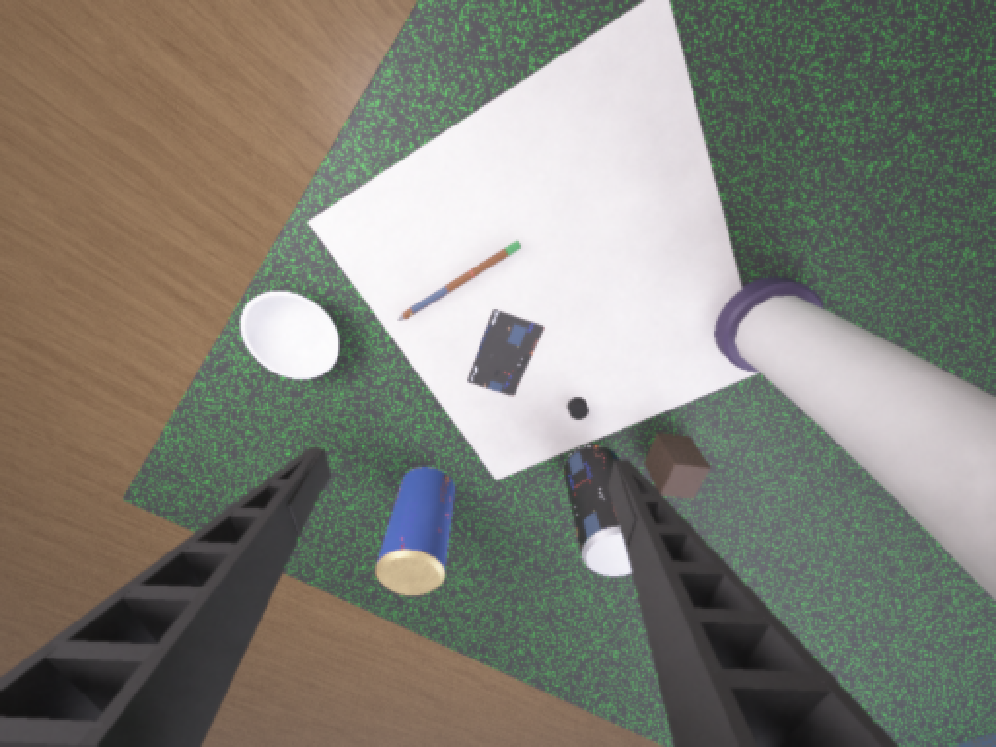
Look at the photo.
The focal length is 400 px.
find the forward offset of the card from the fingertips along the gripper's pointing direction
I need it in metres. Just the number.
0.252

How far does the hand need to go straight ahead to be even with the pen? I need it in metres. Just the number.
0.245

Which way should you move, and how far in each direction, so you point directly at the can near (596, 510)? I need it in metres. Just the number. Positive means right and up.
(+0.099, -0.199)

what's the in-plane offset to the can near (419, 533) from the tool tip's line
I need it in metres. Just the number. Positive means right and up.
(-0.070, -0.228)

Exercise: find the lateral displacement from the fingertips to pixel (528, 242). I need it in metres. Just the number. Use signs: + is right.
+0.031

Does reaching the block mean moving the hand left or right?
right

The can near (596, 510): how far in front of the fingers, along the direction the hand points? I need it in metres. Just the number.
0.158

